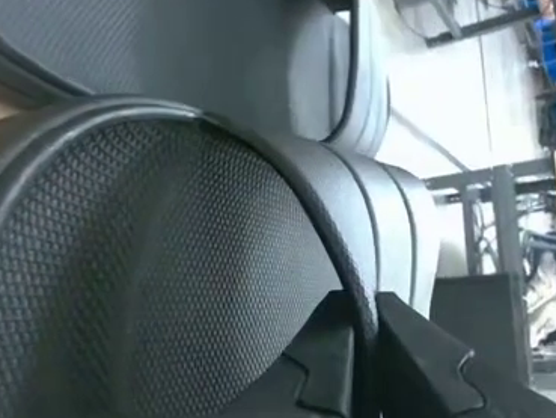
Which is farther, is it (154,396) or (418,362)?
(154,396)

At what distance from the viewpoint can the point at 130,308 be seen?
0.112 metres

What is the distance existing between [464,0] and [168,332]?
3945 mm

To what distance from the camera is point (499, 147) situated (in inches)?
182.58

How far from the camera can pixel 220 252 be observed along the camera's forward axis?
0.124 m

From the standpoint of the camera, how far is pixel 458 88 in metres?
3.917

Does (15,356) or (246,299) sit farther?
(246,299)

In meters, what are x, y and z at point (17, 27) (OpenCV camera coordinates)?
(-0.059, -0.041, 0.120)

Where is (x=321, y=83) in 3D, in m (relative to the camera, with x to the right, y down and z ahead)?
(0.022, -0.060, 0.239)

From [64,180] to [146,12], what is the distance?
0.245ft

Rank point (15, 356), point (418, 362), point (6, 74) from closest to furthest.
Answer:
1. point (418, 362)
2. point (15, 356)
3. point (6, 74)

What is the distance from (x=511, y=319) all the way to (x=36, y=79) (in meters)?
2.384

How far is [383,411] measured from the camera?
88 mm

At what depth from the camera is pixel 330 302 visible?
0.098 m

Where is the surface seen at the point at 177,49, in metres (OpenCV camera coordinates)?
(-0.032, -0.051, 0.164)

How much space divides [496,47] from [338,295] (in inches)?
224.48

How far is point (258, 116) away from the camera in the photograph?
0.640 ft

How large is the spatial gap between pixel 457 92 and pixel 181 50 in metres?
4.072

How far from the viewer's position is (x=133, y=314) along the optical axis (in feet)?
0.368

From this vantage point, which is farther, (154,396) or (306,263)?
(306,263)

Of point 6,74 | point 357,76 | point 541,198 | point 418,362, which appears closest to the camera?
point 418,362

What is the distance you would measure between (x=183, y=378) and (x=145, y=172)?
48 millimetres

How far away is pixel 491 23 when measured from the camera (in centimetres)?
334.4
